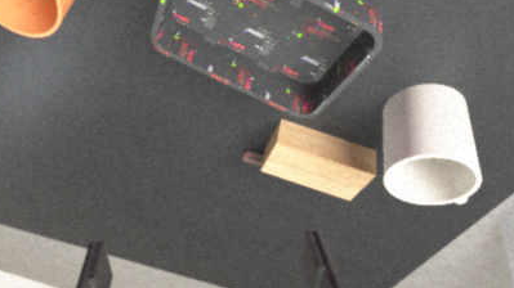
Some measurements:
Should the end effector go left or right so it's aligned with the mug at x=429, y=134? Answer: right
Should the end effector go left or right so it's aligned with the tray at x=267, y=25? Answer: right
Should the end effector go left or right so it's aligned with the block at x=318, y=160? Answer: right
